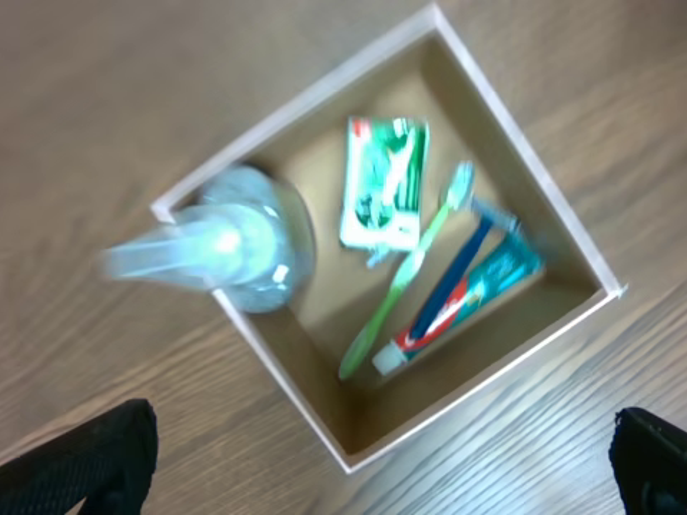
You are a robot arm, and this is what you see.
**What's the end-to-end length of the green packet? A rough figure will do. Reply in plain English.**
From one end to the other, the green packet is roughly 9cm.

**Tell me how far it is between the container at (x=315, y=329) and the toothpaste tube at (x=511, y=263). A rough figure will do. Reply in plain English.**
distance from the container at (x=315, y=329) to the toothpaste tube at (x=511, y=263) is roughly 16cm

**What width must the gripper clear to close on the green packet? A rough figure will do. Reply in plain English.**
To grasp the green packet, the gripper must open about 5cm.

